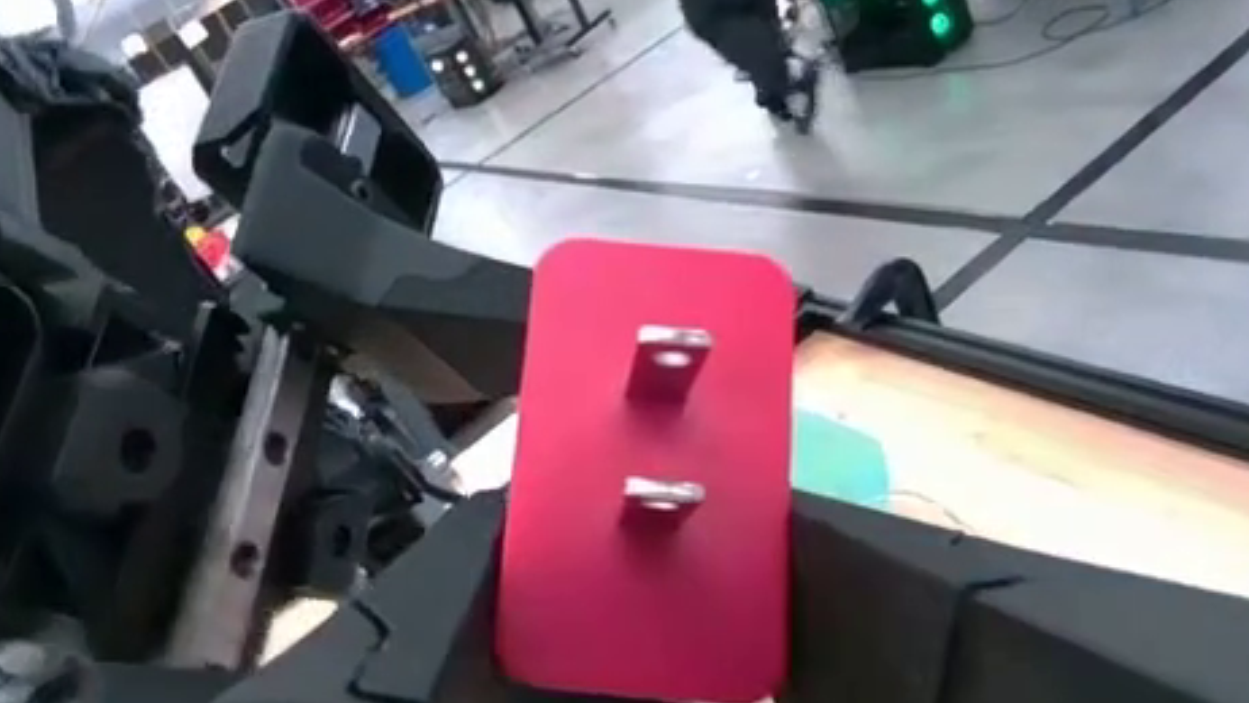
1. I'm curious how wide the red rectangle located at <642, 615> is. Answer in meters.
0.03 meters
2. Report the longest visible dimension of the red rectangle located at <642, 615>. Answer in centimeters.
4 centimeters
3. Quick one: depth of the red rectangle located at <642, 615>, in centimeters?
8 centimeters
